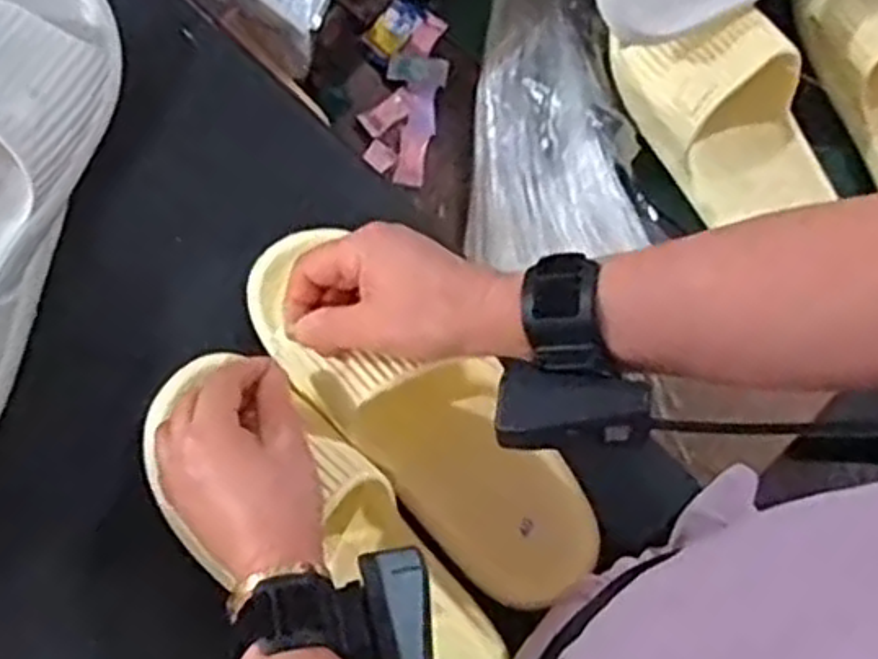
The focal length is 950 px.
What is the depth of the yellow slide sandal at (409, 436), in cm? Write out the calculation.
Opposite edges: (272, 244), (580, 585)
Physical span ≈ 26.6 cm
Span in pixels = √((580 − 272)² + (585 − 244)²) = 460 px
Distance = focal length × physical span ÷ span in pixels = 950 × 26.6 ÷ 460 = 54.9 cm
